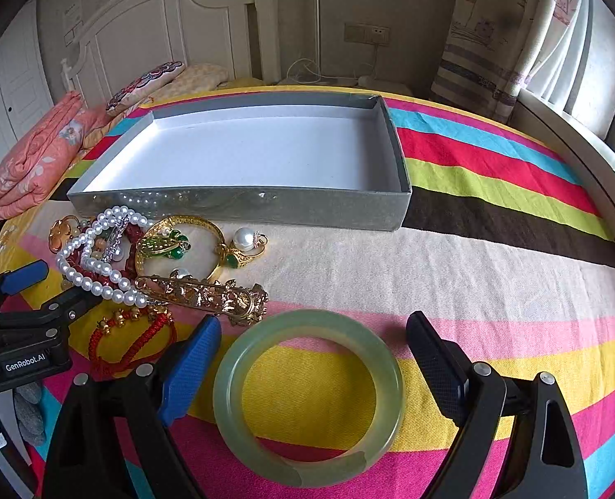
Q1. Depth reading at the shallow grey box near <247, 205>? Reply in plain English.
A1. From where the picture was taken, the shallow grey box near <247, 205> is about 14.8 centimeters away.

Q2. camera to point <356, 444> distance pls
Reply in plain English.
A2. The distance from the camera to point <356, 444> is 7.9 centimeters.

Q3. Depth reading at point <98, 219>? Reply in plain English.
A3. Point <98, 219> sits 14.3 centimeters from the camera.

